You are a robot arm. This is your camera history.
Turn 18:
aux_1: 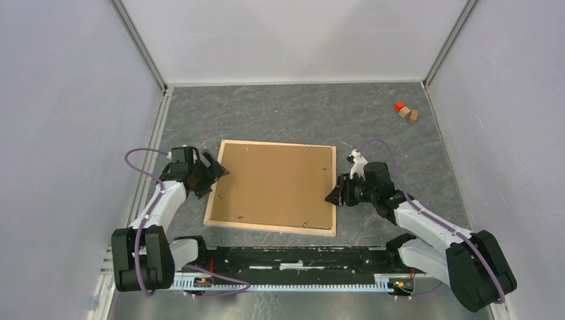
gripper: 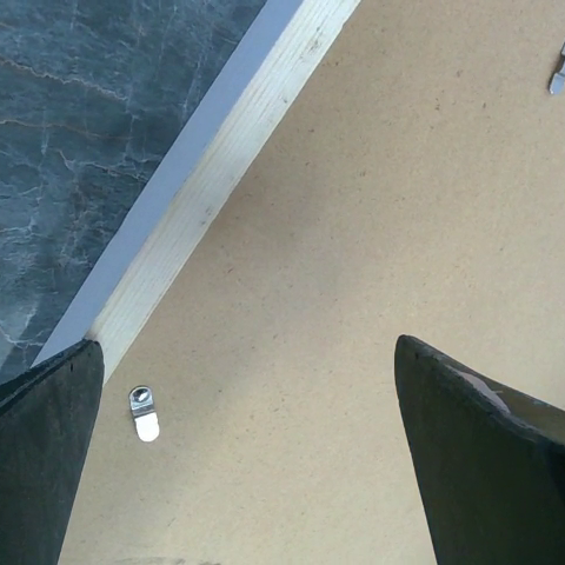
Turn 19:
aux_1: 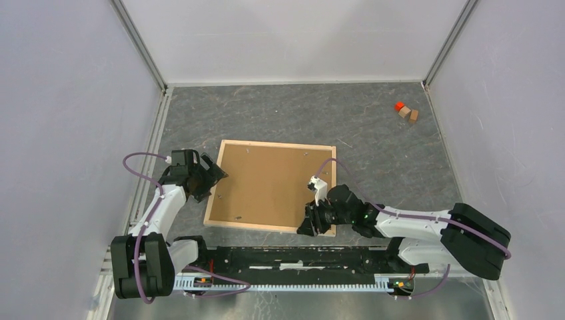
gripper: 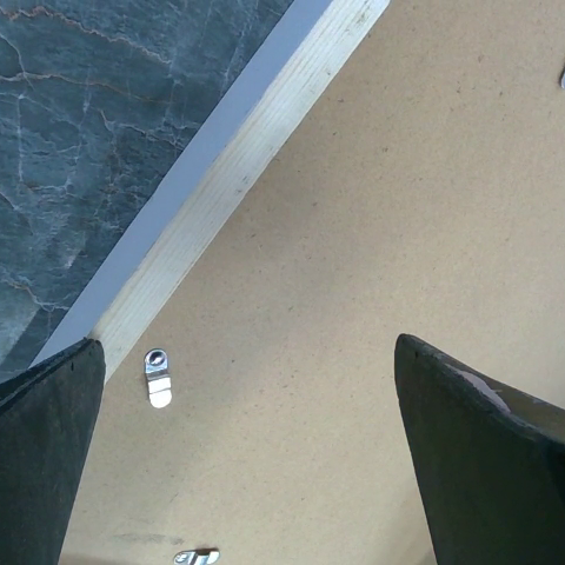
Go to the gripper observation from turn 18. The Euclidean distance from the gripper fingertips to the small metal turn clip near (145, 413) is 2.2 inches.
